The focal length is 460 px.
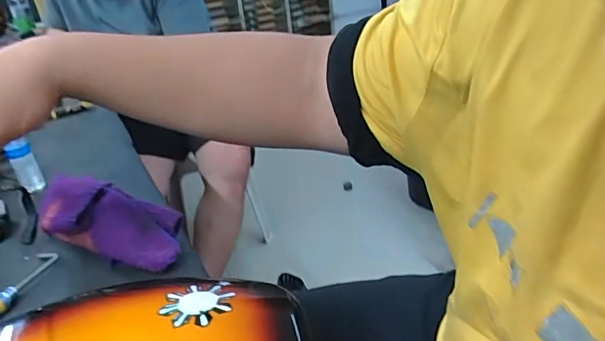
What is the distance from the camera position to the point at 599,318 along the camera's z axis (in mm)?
233

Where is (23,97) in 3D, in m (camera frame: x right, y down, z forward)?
(-0.224, -0.059, 0.372)

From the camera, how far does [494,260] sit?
0.30 metres

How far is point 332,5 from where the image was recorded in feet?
8.76

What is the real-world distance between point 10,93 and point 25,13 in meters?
1.81

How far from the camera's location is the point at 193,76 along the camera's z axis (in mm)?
433

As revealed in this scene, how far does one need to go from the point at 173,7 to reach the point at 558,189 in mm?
1270

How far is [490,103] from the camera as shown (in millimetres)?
279

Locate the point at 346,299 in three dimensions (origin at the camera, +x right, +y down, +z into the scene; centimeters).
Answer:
(6.1, 17.9, 64.3)

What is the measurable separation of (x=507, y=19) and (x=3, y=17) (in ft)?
7.24

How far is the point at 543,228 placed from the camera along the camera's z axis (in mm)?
257

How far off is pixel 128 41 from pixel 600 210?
38.1 cm

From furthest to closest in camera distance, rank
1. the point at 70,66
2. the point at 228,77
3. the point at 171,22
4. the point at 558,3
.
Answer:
the point at 171,22, the point at 228,77, the point at 70,66, the point at 558,3

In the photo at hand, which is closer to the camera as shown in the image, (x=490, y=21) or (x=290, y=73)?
(x=490, y=21)

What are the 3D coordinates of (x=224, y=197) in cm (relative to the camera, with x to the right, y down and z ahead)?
(-21.9, 7.6, 130.4)

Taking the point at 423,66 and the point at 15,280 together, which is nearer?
the point at 423,66

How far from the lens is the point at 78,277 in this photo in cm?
47.2

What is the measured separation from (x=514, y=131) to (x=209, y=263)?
115.5 cm

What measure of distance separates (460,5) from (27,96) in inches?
13.16

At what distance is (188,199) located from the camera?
60.50 inches

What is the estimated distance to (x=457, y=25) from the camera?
300 mm

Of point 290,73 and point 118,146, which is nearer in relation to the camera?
point 290,73

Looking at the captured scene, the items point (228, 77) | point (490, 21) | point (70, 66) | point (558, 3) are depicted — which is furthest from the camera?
point (228, 77)
